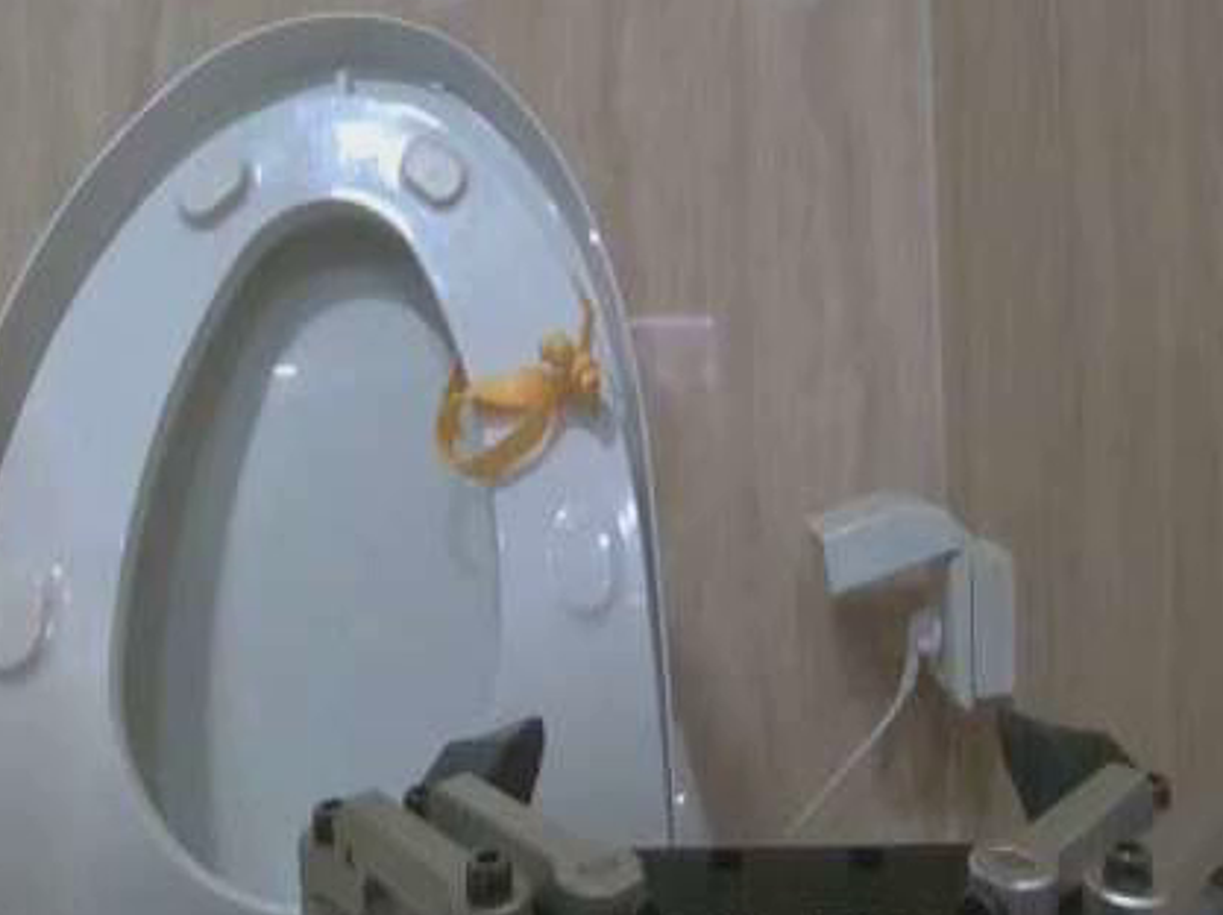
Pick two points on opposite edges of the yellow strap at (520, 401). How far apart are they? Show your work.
True size: about 9.6 cm
Opposite edges: (437, 448), (593, 361)
Size in pixels = sqrt((593 - 437)^2 + (448 - 361)^2) = 179 px
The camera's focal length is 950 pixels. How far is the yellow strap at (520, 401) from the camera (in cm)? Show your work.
Distance = focal length * true size / size in pixels = 950 * 9.6 / 179 = 50.9 cm
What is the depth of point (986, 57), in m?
0.755
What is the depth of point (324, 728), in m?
0.547
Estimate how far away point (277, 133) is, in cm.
58.2
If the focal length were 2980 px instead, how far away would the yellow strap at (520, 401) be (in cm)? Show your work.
Distance = focal length * true size / size in pixels = 2980 * 9.6 / 179 = 159.8 cm
